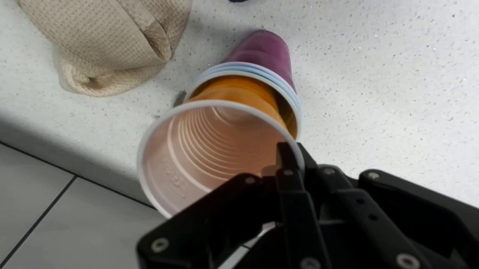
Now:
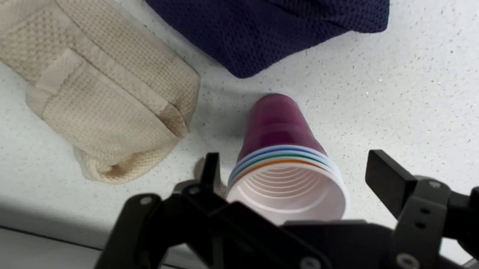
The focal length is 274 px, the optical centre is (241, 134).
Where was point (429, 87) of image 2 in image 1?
[423, 52]
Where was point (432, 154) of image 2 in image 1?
[412, 127]
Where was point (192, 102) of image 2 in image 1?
[181, 26]
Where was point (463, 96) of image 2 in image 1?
[455, 69]
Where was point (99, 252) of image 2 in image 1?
[73, 176]
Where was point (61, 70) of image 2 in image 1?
out of view
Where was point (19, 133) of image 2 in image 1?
[0, 31]
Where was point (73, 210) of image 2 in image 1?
[49, 127]
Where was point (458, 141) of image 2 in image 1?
[440, 118]
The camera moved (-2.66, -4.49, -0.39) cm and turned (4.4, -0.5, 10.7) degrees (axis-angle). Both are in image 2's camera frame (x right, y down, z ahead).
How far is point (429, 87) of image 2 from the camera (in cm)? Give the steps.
Same point in image 1: (423, 52)
Lens distortion: small
With the camera's turn undone = (423, 52) rotated by (-4.4, 0.5, -10.7) degrees = (406, 42)
Shift in y = 42 − 87 = -45 px
Pixels from centre = 42 − 134 = -92 px
Depth = (focal length × move down − pixels from centre × move ahead) ÷ shift = (274 × (-4.49) − (-92) × (-0.39)) ÷ (-45) = (-1230.26 − 35.88) ÷ (-45) = -1266.14 ÷ (-45) = 28.1 cm
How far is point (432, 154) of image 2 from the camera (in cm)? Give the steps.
Same point in image 1: (412, 127)
Lens distortion: small
With the camera's turn undone = (412, 127) rotated by (-4.4, 0.5, -10.7) degrees = (412, 116)
Shift in y = 116 − 154 = -38 px
Pixels from centre = 116 − 134 = -18 px
Depth = (focal length × move down − pixels from centre × move ahead) ÷ shift = (274 × (-4.49) − (-18) × (-0.39)) ÷ (-38) = (-1230.26 − 7.02) ÷ (-38) = -1237.28 ÷ (-38) = 32.6 cm
